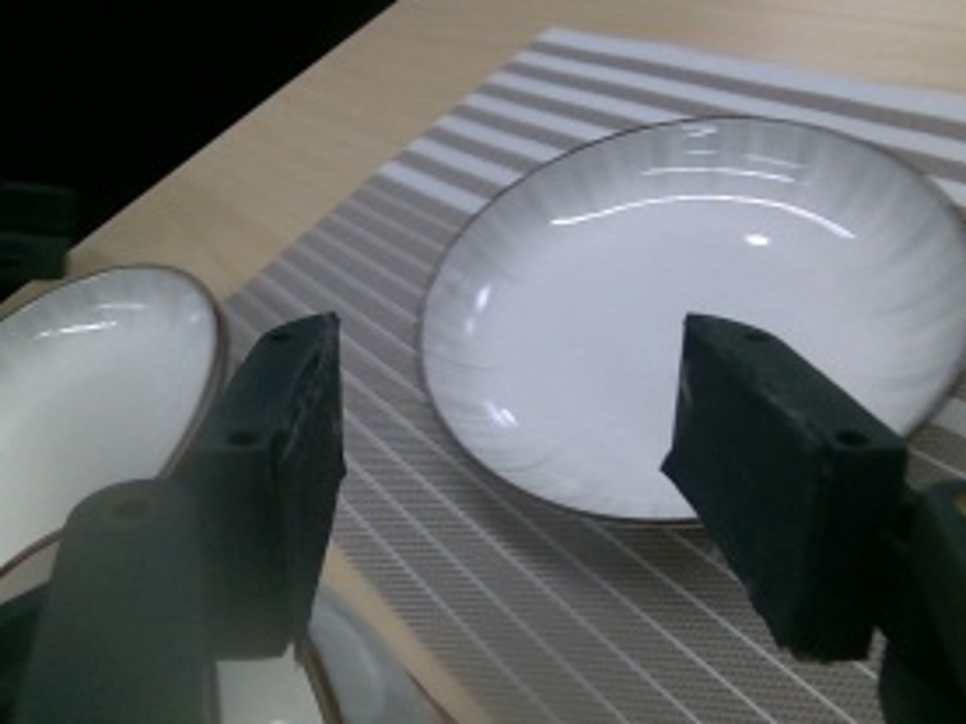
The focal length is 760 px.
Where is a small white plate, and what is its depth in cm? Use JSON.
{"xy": [757, 222], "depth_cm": 29.3}
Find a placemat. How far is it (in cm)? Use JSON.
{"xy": [586, 617], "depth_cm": 22.5}
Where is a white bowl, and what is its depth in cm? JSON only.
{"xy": [54, 414], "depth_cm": 36.9}
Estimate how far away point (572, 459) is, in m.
0.25
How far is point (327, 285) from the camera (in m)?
0.38
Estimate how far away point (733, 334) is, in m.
0.09
